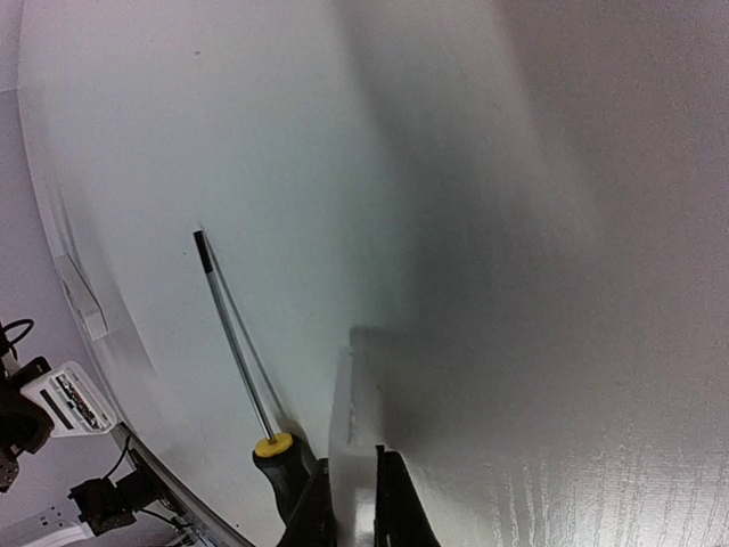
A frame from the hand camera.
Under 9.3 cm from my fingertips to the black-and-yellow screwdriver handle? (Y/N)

Y.

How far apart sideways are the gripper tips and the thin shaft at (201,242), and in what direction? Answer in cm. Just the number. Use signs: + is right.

-5.0

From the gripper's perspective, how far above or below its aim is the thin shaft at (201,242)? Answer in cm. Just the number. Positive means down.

-4.4

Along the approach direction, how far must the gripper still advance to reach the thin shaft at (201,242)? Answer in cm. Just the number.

5.3

